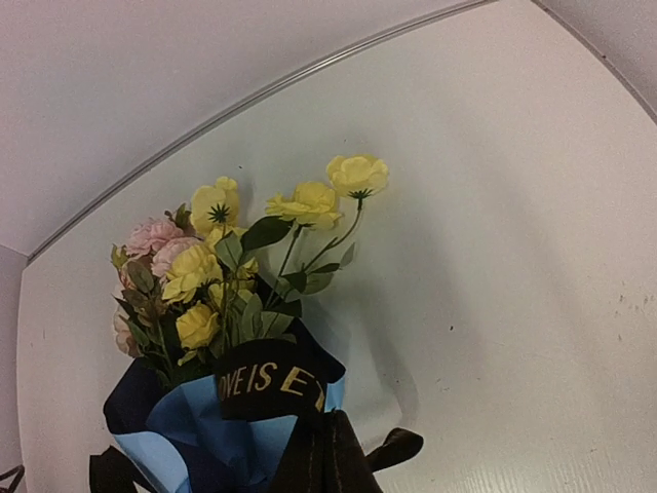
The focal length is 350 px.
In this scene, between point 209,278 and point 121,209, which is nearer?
point 209,278

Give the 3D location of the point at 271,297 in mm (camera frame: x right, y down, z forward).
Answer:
(-44, 44, 306)

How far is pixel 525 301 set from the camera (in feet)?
0.842

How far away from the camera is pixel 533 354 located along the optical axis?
0.785ft

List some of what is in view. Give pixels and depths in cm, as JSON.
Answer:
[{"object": "blooms", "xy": [204, 267], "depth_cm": 30.2}]

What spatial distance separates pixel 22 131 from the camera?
15.91 inches

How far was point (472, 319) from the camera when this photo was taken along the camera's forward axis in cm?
26.9

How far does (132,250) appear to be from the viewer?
1.129 ft

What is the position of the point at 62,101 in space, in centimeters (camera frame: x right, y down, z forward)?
(-38.1, -21.4, 39.3)

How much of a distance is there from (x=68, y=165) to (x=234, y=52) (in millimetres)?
354

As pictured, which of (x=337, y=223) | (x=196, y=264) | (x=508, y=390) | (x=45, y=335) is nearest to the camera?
(x=508, y=390)

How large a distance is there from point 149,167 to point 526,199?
20.74 inches

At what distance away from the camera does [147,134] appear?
50.7 centimetres

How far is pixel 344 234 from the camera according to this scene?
1.113 feet

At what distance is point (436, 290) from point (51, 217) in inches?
28.90

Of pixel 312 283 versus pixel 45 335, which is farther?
pixel 45 335

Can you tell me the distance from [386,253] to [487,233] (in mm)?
93

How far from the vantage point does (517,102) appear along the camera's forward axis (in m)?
0.318
